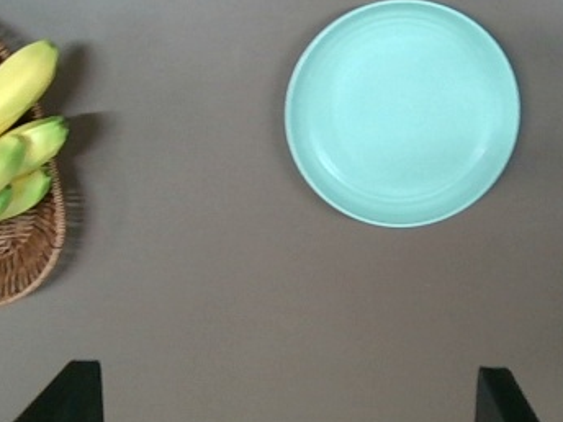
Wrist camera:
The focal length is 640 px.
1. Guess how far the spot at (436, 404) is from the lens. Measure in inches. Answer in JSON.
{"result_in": 25.6}
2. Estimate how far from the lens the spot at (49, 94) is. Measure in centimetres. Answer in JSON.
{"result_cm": 58.3}
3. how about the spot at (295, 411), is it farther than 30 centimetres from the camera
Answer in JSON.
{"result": true}
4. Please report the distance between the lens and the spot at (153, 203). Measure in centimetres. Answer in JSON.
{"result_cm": 60.9}
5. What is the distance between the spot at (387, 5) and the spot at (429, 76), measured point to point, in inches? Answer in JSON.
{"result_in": 2.9}
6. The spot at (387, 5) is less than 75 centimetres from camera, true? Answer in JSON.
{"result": true}
